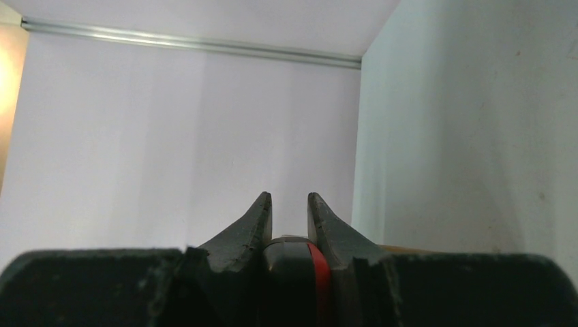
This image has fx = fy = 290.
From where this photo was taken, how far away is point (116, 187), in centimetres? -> 79.8 cm
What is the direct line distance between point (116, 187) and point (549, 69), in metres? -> 0.901 m
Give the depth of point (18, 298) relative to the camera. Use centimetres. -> 3.2 cm
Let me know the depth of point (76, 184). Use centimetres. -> 79.0 cm
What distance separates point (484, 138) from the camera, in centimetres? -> 30.8 cm
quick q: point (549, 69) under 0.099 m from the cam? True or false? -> false
